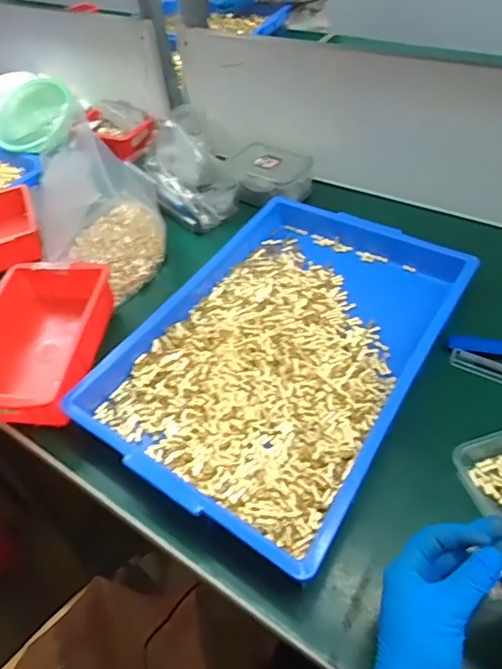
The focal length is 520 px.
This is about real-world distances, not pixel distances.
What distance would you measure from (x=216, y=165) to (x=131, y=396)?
37.9cm

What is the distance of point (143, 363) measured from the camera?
0.60m

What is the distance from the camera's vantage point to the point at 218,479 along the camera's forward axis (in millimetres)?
508

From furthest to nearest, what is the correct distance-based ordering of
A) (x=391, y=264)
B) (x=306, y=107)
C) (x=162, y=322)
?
(x=306, y=107)
(x=391, y=264)
(x=162, y=322)

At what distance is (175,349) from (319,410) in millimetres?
174

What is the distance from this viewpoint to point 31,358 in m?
0.65

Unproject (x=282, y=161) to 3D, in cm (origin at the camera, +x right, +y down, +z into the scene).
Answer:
(4.9, -27.0, 79.0)

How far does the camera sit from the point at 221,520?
17.93 inches

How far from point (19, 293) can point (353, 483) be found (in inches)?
18.14

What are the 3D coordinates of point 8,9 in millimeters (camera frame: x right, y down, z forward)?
(-494, -660, 964)

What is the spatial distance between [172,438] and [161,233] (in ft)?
1.07

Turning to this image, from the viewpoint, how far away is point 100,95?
0.99m

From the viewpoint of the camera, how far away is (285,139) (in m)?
1.05

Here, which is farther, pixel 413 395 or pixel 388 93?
pixel 388 93

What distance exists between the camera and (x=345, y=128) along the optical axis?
3.103ft

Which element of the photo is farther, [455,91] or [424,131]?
[424,131]

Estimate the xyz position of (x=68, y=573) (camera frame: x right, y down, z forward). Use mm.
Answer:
(-385, 495, 1167)

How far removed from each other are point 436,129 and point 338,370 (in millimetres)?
455

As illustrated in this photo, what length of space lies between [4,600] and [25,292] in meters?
0.82

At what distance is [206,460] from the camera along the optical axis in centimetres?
52.6

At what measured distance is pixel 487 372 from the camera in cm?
58.5

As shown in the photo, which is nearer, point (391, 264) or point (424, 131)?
point (391, 264)

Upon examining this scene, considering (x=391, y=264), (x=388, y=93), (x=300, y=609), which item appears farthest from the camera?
(x=388, y=93)
